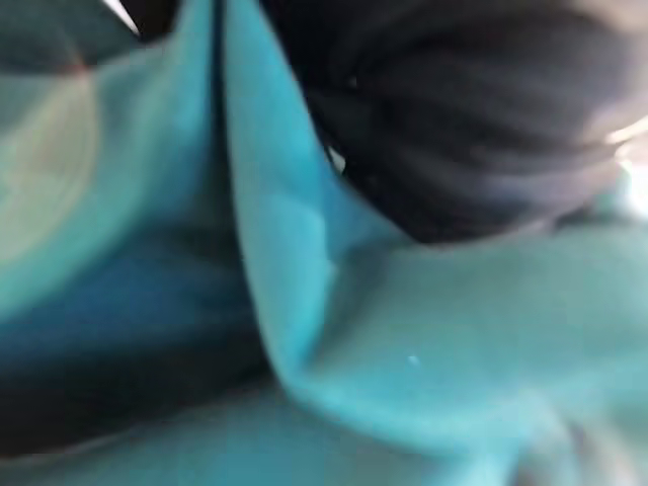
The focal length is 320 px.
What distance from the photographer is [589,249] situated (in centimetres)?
6.1

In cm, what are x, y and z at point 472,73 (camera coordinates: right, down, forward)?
(2.2, -2.9, 4.8)

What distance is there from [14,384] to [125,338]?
19 millimetres

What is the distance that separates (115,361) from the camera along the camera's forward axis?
62 mm

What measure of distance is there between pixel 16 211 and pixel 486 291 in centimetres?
9.2

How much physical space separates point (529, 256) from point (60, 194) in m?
0.094

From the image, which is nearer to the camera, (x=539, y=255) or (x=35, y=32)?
(x=539, y=255)

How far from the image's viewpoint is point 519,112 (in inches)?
2.00

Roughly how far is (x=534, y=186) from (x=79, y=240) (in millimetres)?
88

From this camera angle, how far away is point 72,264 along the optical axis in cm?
6.1

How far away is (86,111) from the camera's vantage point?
6.6cm

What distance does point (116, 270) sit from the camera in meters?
0.062

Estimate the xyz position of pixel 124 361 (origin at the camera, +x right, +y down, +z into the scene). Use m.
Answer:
(-0.040, 0.019, 0.062)

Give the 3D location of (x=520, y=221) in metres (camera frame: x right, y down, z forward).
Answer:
(0.040, -0.009, 0.065)

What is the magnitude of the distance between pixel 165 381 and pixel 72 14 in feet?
0.337

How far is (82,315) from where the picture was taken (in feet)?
0.200

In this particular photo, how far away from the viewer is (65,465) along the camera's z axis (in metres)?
0.055

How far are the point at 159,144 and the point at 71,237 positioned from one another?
0.086 feet

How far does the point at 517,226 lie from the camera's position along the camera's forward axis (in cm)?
6.8
